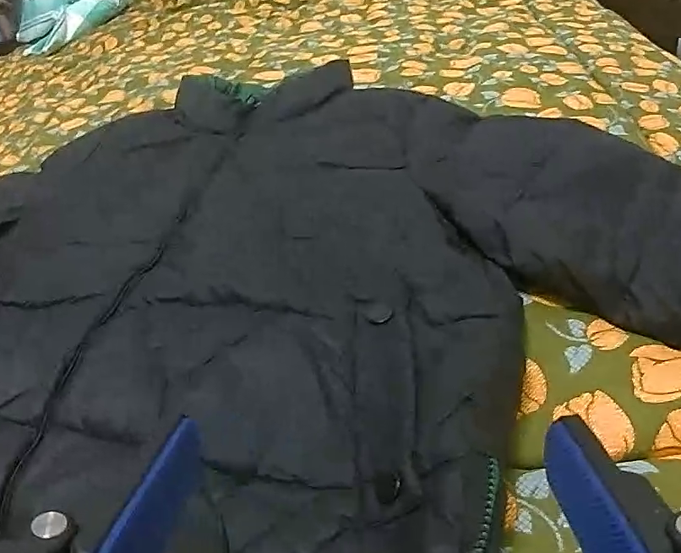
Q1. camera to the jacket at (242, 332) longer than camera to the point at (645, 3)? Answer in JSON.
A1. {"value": false}

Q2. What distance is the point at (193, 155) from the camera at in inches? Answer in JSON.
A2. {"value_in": 20.1}

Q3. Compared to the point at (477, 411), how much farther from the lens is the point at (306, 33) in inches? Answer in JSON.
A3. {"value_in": 26.9}

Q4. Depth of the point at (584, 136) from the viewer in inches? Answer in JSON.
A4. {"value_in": 15.7}

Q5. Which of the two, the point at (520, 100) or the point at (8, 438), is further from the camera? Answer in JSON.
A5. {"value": "point at (520, 100)"}

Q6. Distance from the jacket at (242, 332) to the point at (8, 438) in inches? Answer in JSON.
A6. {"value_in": 6.3}

